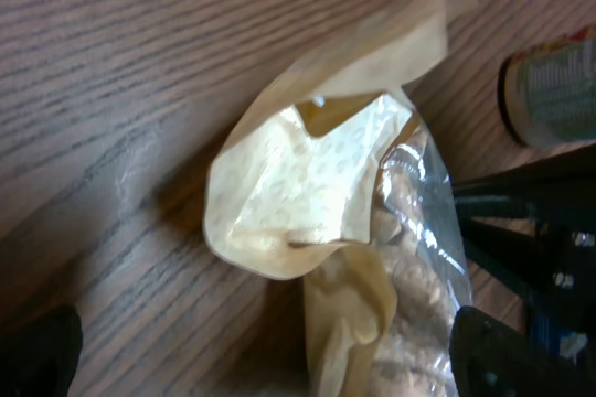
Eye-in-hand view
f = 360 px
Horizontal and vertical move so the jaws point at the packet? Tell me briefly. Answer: Roughly 24 millimeters to the right and 18 millimeters up.
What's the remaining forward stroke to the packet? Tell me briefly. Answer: 39 millimeters or so.
